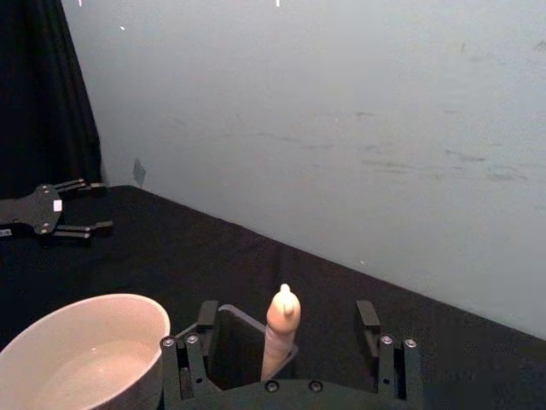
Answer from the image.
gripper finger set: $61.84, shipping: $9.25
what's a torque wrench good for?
it lets you tighten a bolt to a specific torque so it isn't too loose or too tight.
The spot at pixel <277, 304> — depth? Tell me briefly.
About 16.8 centimeters.
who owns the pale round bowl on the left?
i can't tell who owns it from a photo.
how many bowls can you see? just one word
one
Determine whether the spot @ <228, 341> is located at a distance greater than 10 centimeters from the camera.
Yes
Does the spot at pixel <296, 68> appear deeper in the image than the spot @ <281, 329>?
Yes
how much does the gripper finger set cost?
it's $61.84
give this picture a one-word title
robotics
